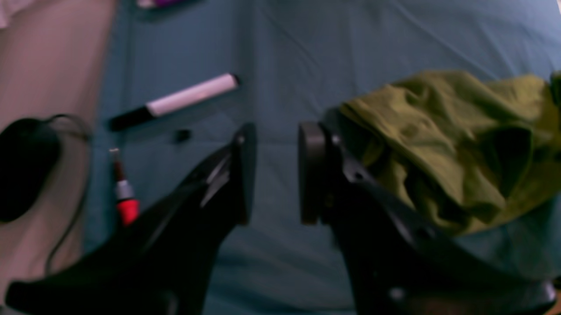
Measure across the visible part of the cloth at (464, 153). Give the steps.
Real size ~ 19.0 cm
Opposite edges: (435, 71), (491, 227)
Size in pixels = sqrt((491 - 435)**2 + (227 - 71)**2) = 166 px
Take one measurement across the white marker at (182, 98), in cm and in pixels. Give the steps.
Real size ~ 14.6 cm
Opposite edges: (109, 126), (237, 78)
Size in pixels = sqrt((237 - 109)**2 + (126 - 78)**2) = 137 px
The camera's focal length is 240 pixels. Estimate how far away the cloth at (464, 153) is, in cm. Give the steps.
Distance = focal length * real size / size in pixels = 240 * 19.0 / 166 = 27.5 cm
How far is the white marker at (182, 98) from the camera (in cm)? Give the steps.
Distance = focal length * real size / size in pixels = 240 * 14.6 / 137 = 25.6 cm
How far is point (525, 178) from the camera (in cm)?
28.7
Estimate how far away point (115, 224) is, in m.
0.228
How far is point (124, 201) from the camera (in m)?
0.235
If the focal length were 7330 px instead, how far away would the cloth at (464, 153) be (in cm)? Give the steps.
Distance = focal length * real size / size in pixels = 7330 * 19.0 / 166 = 839.0 cm
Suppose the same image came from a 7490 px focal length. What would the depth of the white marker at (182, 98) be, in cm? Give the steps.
Distance = focal length * real size / size in pixels = 7490 * 14.6 / 137 = 798.2 cm
